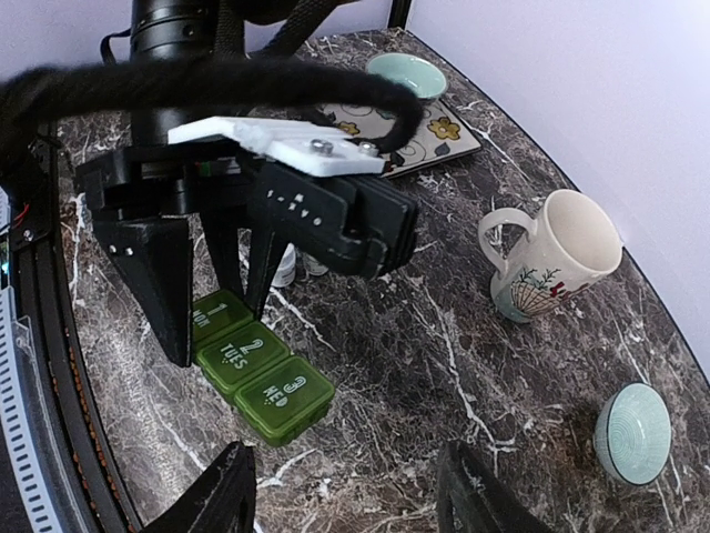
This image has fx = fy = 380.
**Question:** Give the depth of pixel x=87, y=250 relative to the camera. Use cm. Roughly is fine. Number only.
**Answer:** 38

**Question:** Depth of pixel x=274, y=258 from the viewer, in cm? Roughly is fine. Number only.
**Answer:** 19

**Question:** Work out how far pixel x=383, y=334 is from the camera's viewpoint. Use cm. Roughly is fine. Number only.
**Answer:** 38

